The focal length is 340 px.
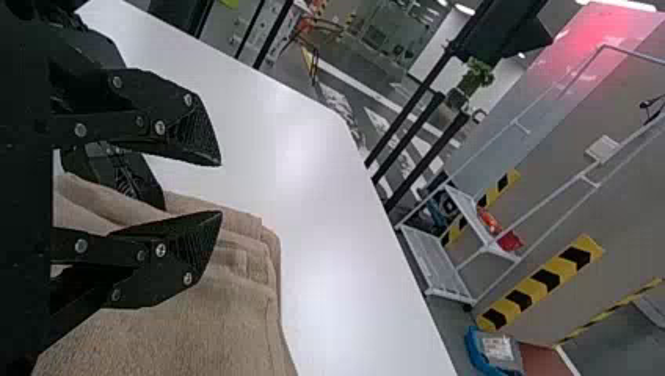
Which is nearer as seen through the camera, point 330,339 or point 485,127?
point 330,339

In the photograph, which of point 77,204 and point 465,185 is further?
point 465,185

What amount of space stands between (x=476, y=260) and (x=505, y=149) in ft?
2.526

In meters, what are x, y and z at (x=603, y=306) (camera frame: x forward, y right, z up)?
(2.090, 1.644, -0.743)

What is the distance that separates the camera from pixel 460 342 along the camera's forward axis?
1.830m

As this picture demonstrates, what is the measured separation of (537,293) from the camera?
185.3 centimetres

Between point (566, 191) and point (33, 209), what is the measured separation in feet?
7.235

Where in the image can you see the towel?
[188,329]

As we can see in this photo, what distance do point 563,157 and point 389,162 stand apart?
1.053 metres

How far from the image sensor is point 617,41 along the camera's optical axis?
6.589ft

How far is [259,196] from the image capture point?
41.4 cm

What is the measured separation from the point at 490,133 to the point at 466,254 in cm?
90.9

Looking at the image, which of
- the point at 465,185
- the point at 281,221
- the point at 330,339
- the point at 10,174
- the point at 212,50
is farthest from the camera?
the point at 465,185

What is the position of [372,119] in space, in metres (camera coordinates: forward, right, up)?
(4.515, 0.461, 0.885)

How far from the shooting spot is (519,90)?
2.435m

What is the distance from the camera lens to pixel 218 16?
3.911m

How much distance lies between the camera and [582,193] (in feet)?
5.852

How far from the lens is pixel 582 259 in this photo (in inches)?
67.69
